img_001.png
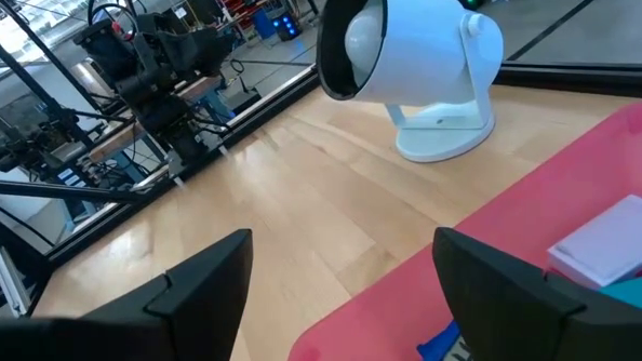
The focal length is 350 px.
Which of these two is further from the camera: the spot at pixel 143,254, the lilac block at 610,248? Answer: the spot at pixel 143,254
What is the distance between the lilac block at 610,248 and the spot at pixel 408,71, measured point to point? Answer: The distance is about 7.1in.
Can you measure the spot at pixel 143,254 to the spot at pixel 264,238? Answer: I'd say 9.6in.
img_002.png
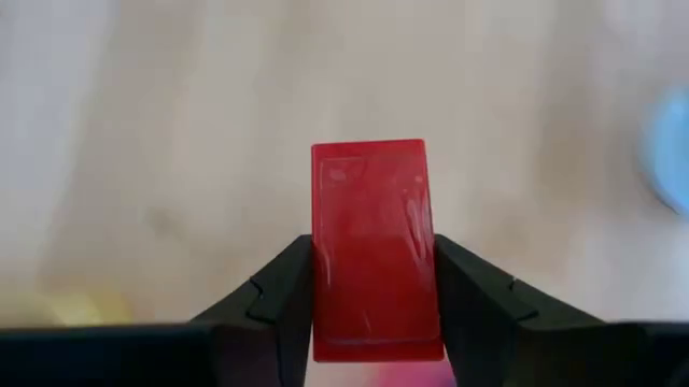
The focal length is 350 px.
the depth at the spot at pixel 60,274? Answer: 7.3in.
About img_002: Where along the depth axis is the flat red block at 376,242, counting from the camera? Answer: Somewhere near 3.7in.
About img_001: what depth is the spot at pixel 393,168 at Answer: 15.3in.
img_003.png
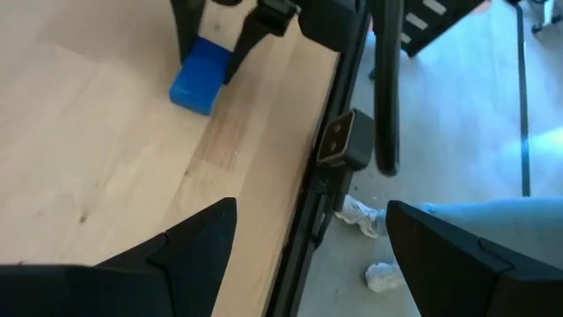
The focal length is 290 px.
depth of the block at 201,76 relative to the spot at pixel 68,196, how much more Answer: Roughly 1.7in.
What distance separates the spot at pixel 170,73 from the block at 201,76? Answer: About 1.2in.
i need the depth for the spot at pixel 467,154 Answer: Approximately 65.1in.
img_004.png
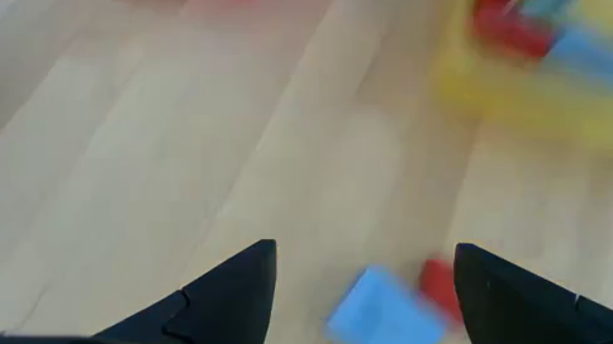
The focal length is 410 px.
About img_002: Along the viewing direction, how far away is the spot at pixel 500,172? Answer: Looks like 9.4in.
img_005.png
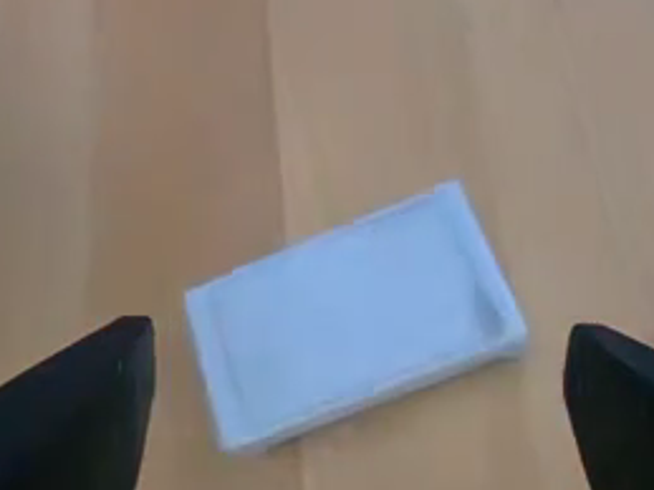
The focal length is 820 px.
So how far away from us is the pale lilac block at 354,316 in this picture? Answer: I'd say 6.3in.
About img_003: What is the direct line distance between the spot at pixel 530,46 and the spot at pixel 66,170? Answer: Just about 129.4in.
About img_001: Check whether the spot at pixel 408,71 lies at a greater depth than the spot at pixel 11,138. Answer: no
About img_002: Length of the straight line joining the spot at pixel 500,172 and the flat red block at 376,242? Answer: Straight line: 7.0in.
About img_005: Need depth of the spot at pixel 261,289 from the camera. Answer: Looks like 6.6in.
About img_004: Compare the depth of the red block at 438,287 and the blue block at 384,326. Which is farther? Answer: It would be the red block.
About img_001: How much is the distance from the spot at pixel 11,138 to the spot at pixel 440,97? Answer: Around 83.9in, point to point.
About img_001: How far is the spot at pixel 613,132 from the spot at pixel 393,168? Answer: Close to 8.1in.
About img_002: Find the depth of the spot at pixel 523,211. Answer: 9.4in, roughly.
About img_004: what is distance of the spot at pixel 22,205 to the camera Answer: 9.6in, roughly.
